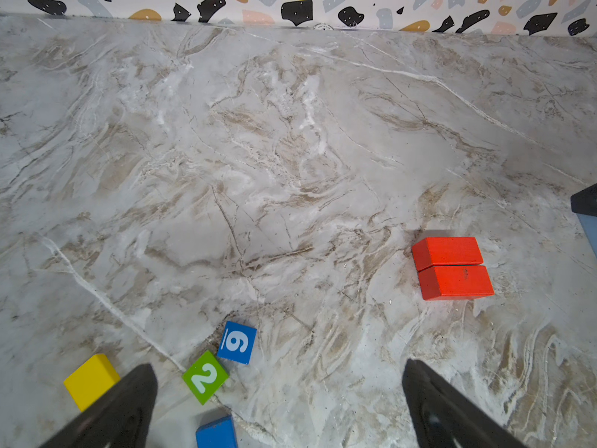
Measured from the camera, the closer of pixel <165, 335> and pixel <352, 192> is pixel <165, 335>.
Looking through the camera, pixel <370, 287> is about 28.4 centimetres away.
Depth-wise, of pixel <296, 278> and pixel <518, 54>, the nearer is pixel <296, 278>.
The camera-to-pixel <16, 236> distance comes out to 24.2 centimetres.
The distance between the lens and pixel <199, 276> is 25.7 centimetres.
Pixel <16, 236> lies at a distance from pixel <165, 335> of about 18.8 centimetres.
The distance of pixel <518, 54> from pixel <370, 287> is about 53.5 centimetres.
